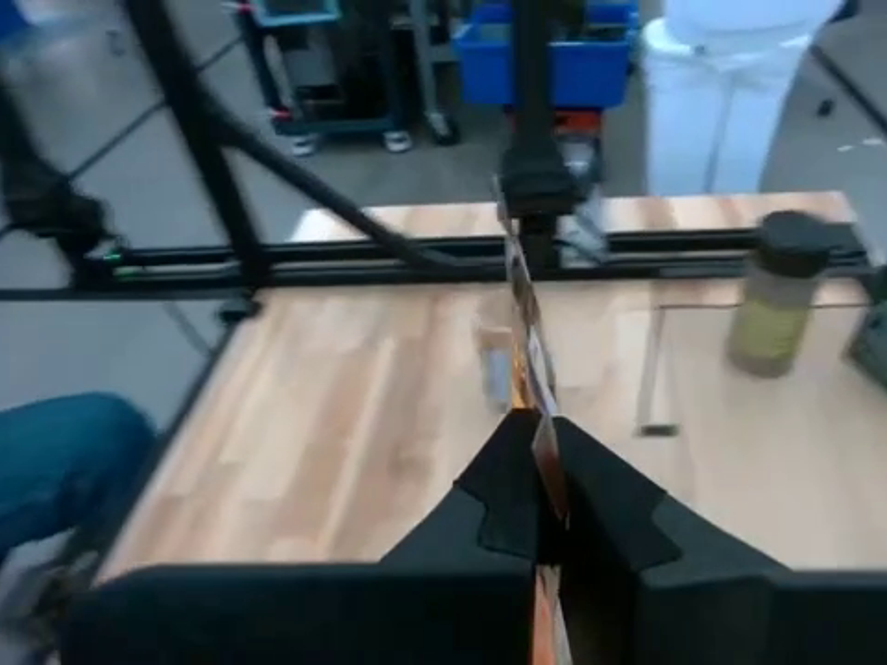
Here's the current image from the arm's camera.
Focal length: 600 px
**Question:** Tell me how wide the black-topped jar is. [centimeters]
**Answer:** 3.9

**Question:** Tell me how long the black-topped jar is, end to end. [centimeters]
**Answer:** 10.6

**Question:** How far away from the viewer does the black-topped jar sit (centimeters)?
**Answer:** 33.6

